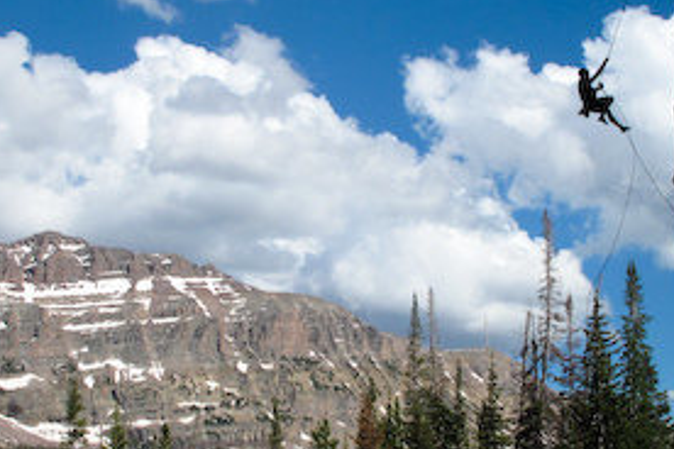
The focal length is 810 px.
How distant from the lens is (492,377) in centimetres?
6277

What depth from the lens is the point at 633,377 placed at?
168 feet

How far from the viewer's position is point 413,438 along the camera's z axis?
1930 inches

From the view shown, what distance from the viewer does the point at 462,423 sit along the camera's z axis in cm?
5076

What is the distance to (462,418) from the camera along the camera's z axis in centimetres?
5069

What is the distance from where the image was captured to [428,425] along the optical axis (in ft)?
165

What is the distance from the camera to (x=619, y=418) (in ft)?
143

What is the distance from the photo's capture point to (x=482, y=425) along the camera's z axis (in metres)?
45.2
